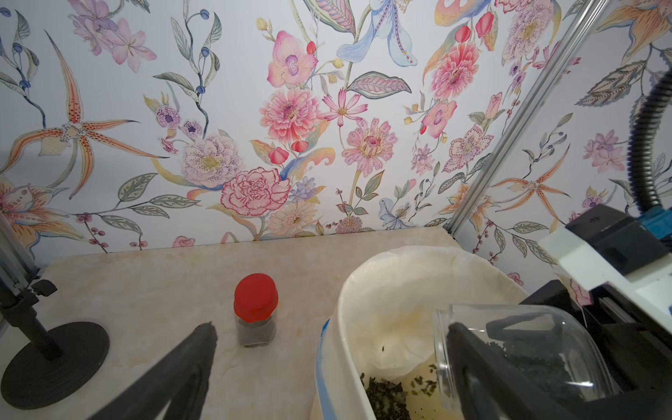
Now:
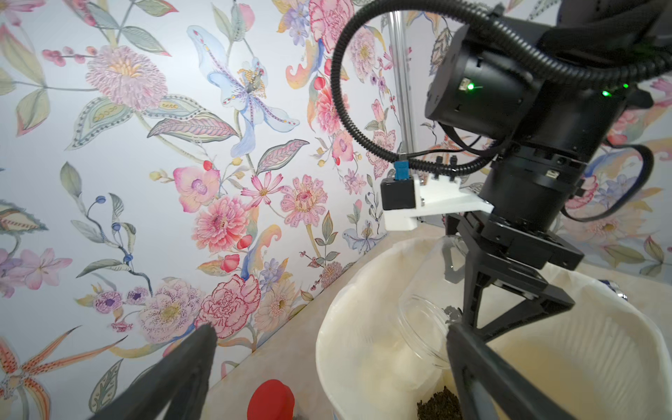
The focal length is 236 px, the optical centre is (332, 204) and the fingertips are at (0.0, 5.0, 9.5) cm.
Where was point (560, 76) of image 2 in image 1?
out of view
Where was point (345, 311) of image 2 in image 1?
[377, 272]
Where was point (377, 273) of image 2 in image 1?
[420, 260]
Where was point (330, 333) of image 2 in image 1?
[357, 282]
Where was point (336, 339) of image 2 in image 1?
[357, 289]
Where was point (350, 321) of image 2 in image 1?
[374, 283]
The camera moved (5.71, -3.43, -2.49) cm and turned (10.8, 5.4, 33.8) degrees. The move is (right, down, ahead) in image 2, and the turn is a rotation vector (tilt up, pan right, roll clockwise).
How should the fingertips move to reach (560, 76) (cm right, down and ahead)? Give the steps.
Match in image 1: out of view, so can't triangulate
Depth ≈ 14.4 cm
Right of the camera ≈ 13.9 cm
Down from the camera ≈ -7.4 cm
From the fingertips = (right, down, depth) − fingertips = (13.9, -7.4, 14.4) − (0.0, 5.0, 9.5) = (13.9, -12.4, 4.9) cm
Is that point where the fingertips would close? no
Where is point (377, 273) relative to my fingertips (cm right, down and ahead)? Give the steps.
Match in image 1: (420, 260)
Lens distortion: small
Corrected for the turn = (420, 260) rotated by (-10.8, -5.4, -33.8) degrees = (428, 250)
Parallax in x = 428 − 377 = 51 px
Pixels from centre = 428 − 332 = 96 px
Depth = (focal length × move right − pixels from centre × move ahead) ÷ parallax = (236 × 5.71 − 96 × (-2.49)) ÷ 51 = (1347.56 − (-239.04)) ÷ 51 = 1586.6 ÷ 51 = 31.1 cm
Right of the camera ≈ 5.9 cm
Down from the camera ≈ 8.5 cm
From the fingertips = (right, down, depth) − fingertips = (5.9, 8.5, 31.1) − (0.0, 5.0, 9.5) = (5.9, 3.5, 21.6) cm
Is that point where the fingertips would close? no
